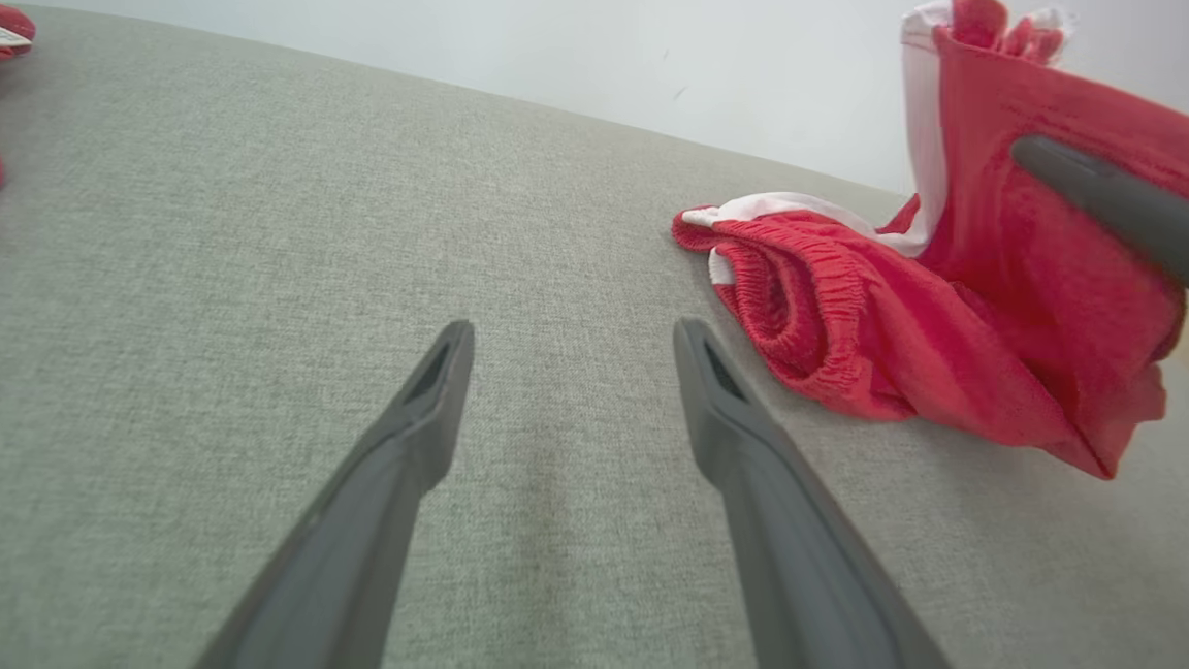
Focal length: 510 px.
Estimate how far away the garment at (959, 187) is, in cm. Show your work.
Real size ≈ 15.8 cm
Opposite edges: (885, 420), (1010, 28)
Apparent size = √((1010 − 885)² + (420 − 28)²) = 411 px
Depth = focal length × real size ÷ apparent size = 510 × 15.8 ÷ 411 = 19.6 cm
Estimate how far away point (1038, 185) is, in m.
0.173
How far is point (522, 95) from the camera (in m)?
0.558
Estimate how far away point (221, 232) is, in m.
0.176
